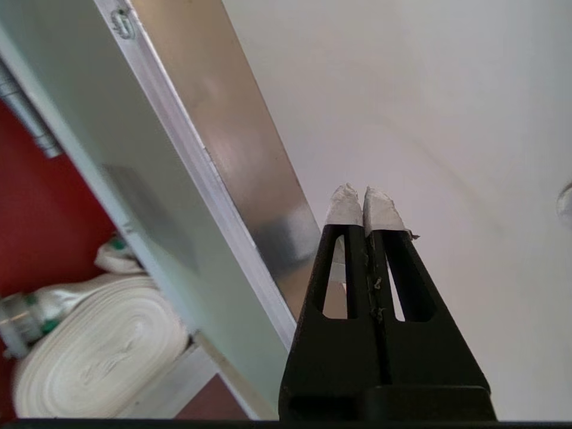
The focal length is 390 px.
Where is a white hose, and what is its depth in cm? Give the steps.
Position in the image: (83, 373)
Endpoints: (60, 323), (133, 396)
Apparent size = sqrt((133 - 60)^2 + (396 - 323)^2) = 103 px
Physical size ≈ 17.6 cm
Distance from the camera = focal length * physical size / apparent size = 390 * 17.6 / 103 = 66.6 cm
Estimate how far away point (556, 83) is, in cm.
28.6
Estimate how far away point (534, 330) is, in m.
0.41
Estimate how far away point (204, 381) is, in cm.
73.4
